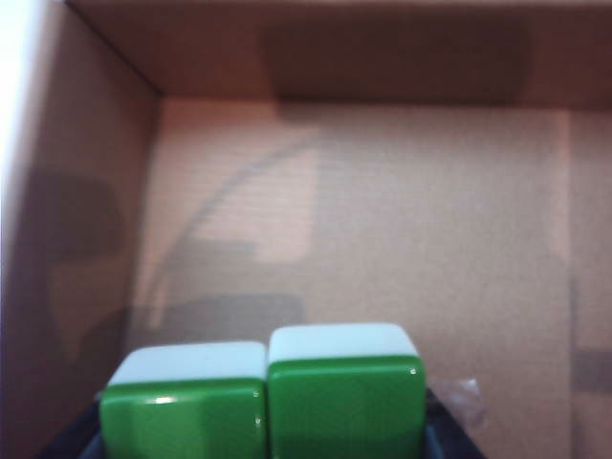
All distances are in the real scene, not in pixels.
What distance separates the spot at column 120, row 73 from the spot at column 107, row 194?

3.8 cm

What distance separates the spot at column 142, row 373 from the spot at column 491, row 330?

11.7 cm

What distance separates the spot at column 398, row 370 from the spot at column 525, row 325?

9.0 cm

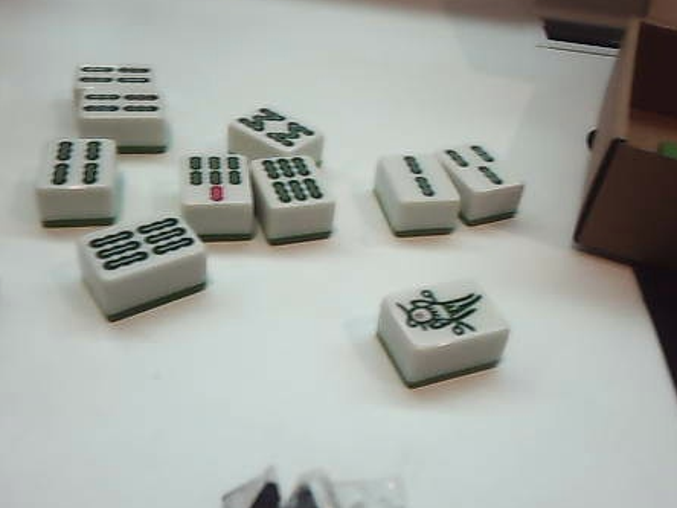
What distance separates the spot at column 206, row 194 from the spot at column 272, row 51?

22.2 cm

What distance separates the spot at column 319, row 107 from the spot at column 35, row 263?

20.8 cm

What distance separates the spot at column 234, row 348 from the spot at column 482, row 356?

9.9 cm

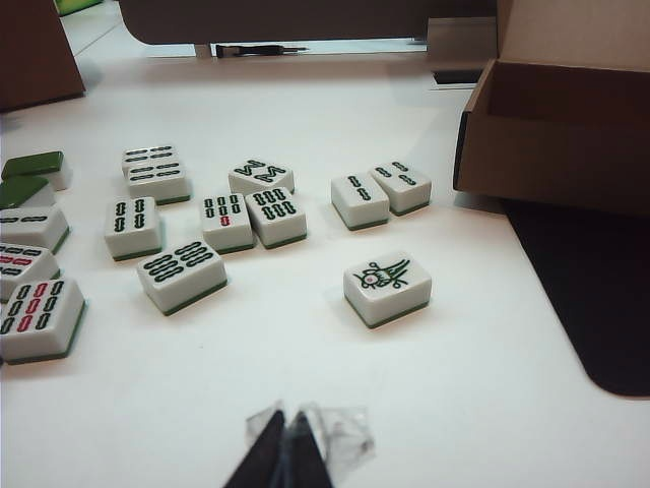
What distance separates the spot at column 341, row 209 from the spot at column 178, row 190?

13.4 cm

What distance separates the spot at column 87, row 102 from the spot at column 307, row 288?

43.1 cm

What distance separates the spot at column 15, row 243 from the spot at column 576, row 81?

48.6 cm

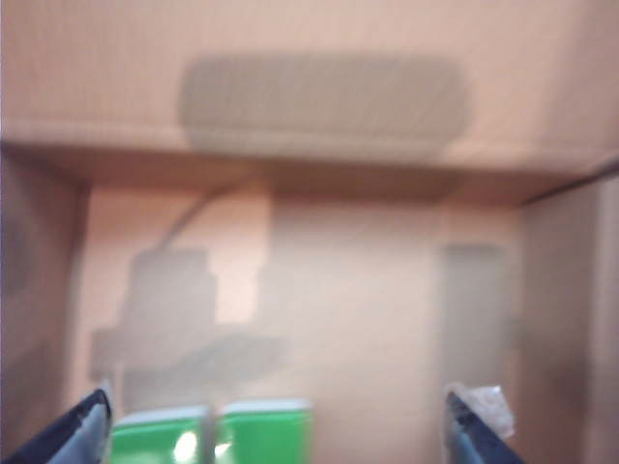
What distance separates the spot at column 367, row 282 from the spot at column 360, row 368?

3.6 cm

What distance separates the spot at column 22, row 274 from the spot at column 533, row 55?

17.4 cm

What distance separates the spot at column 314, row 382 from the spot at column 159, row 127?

11.7 cm

